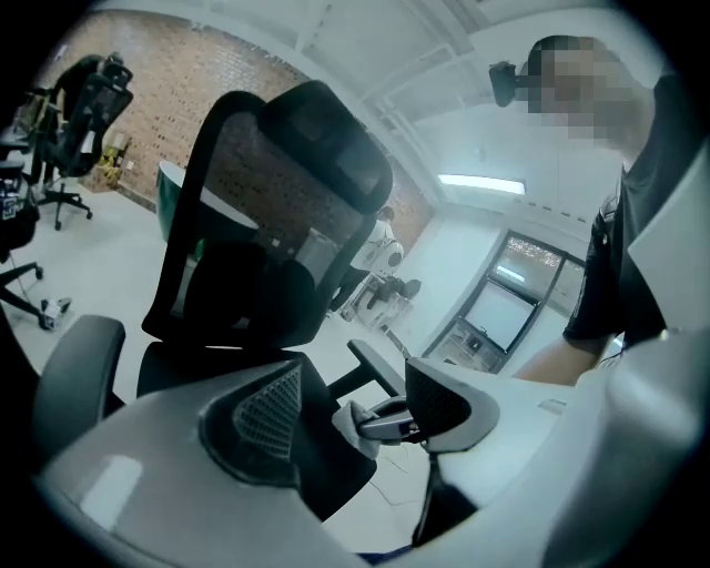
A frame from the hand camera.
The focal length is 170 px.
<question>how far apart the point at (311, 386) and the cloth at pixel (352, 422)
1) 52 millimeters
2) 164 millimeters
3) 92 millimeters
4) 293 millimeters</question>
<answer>4</answer>
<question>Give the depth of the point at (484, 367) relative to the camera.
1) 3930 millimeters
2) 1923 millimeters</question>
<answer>2</answer>
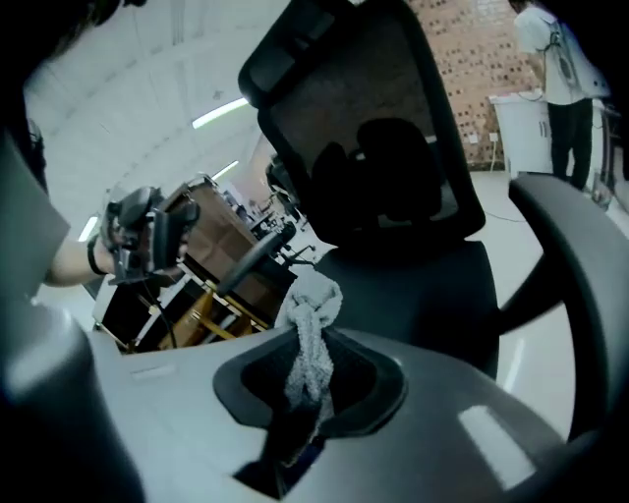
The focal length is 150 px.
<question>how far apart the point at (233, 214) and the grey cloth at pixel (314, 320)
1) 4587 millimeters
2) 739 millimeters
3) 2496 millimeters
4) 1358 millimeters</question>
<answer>2</answer>
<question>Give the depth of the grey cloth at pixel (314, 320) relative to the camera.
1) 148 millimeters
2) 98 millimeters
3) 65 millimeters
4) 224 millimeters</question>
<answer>2</answer>
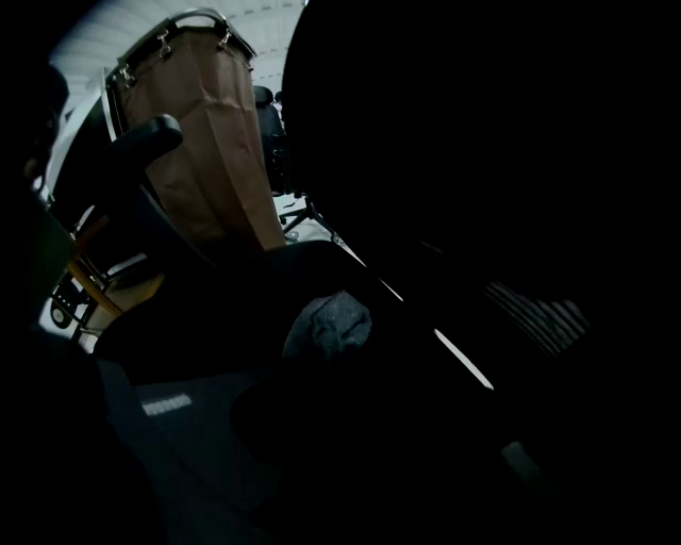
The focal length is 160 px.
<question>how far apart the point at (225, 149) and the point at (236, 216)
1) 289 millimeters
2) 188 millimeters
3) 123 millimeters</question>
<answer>2</answer>
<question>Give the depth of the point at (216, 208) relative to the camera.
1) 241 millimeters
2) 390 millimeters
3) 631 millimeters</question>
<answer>2</answer>
